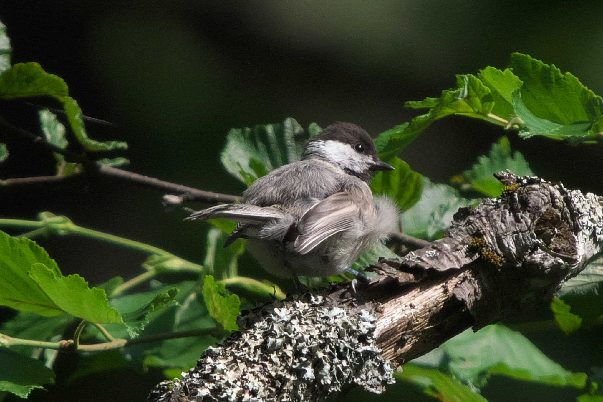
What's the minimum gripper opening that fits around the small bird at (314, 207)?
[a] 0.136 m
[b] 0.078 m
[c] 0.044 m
[c]
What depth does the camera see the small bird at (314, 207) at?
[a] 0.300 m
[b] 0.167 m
[a]
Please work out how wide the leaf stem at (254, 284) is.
0.003 m
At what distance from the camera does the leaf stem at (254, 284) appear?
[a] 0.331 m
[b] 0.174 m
[a]
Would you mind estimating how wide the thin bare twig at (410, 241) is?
0.005 m
